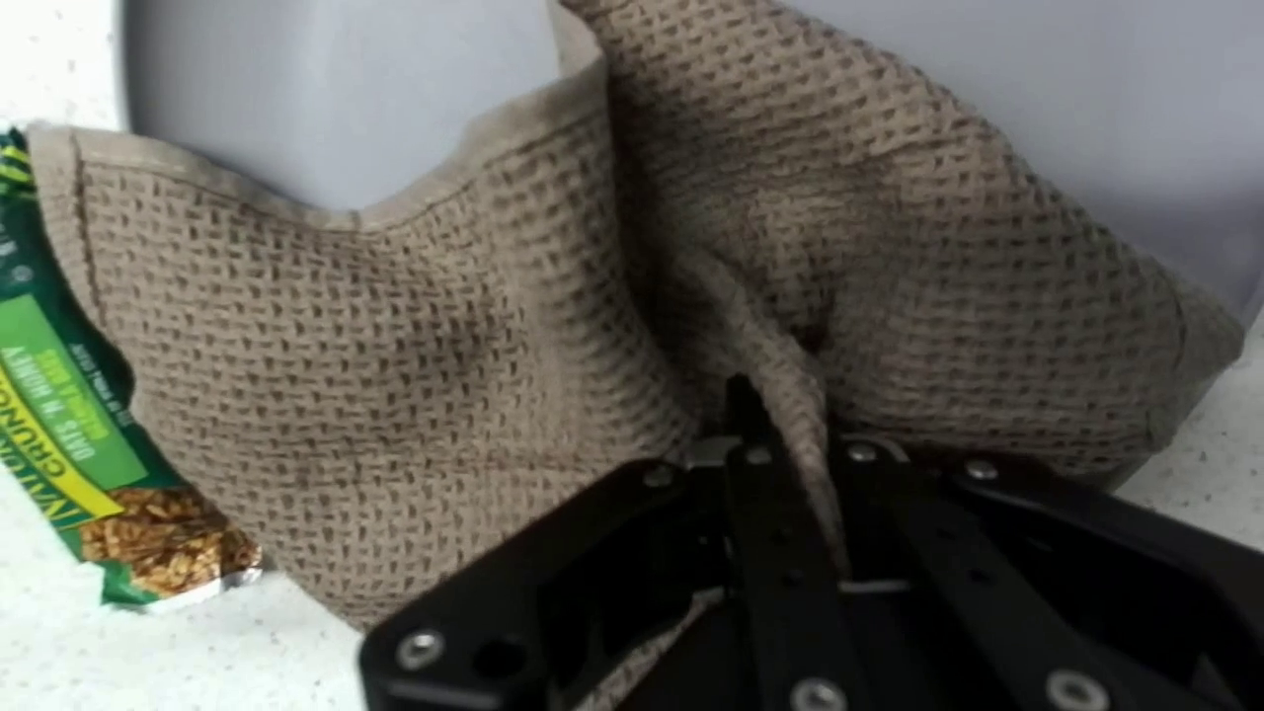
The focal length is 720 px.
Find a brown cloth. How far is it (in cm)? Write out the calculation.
Position in the image: (739, 205)
Endpoints: (137, 382), (1055, 189)
Size in the image = √((1055 - 137)² + (382 - 189)²) = 938 px
Real size ≈ 20.0 cm
Depth = focal length · real size / size in the image = 720 · 20.0 / 938 = 15.4 cm
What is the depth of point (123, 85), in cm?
16.0
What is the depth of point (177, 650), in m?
0.240
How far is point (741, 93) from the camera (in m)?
0.151
